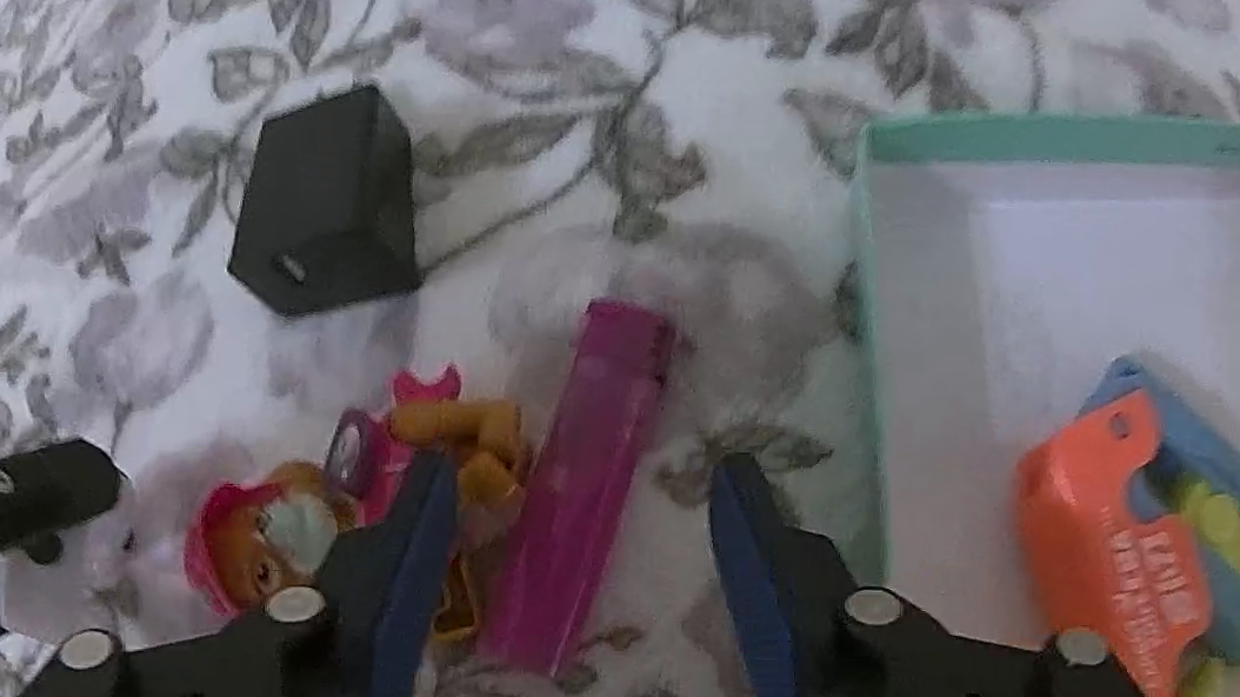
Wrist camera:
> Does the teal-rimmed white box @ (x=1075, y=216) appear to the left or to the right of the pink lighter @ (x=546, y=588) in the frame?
Right.
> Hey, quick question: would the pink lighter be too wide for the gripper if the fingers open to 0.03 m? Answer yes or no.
No.
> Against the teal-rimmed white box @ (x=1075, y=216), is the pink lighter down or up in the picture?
Down.
